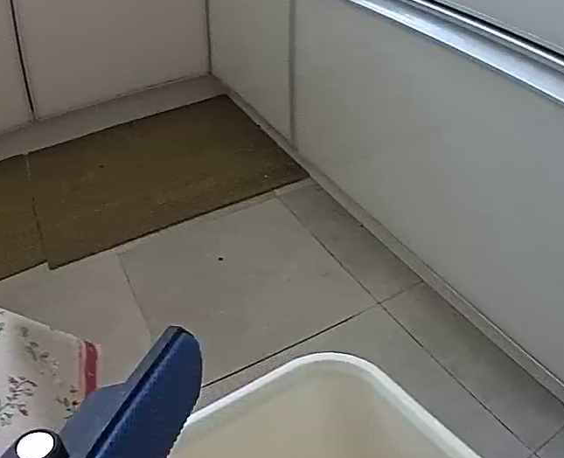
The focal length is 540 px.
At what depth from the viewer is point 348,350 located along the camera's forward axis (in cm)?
66.9

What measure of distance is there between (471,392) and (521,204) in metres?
0.260

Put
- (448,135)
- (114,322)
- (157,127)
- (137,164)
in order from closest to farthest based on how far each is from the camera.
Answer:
(448,135)
(114,322)
(137,164)
(157,127)

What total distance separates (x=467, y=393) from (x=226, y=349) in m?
0.304

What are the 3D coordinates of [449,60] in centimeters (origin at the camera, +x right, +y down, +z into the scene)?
(15.8, -16.3, 48.5)

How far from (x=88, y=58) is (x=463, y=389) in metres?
0.893

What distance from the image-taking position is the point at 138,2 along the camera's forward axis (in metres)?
0.977

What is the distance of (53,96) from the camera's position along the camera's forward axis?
3.296 feet

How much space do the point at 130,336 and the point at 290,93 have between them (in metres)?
0.432

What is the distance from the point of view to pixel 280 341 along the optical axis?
69.0 centimetres

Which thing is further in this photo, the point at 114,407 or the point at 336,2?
the point at 336,2

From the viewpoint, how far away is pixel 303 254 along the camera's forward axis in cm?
81.2

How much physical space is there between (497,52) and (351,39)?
23.9 cm

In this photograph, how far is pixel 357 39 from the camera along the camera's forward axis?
24.18 inches

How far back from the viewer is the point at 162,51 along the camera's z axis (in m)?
1.066

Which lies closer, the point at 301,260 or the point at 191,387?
the point at 191,387

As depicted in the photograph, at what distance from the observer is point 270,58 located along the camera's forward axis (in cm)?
85.5

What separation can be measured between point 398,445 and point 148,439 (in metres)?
0.285

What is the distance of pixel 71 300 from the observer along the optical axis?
759mm

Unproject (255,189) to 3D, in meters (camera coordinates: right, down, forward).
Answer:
(-0.046, -0.069, 0.944)

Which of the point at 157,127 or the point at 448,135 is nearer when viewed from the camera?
the point at 448,135

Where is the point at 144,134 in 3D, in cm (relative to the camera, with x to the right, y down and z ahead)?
(-29.5, -19.2, 110.5)

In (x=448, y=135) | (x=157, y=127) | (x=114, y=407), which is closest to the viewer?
(x=114, y=407)
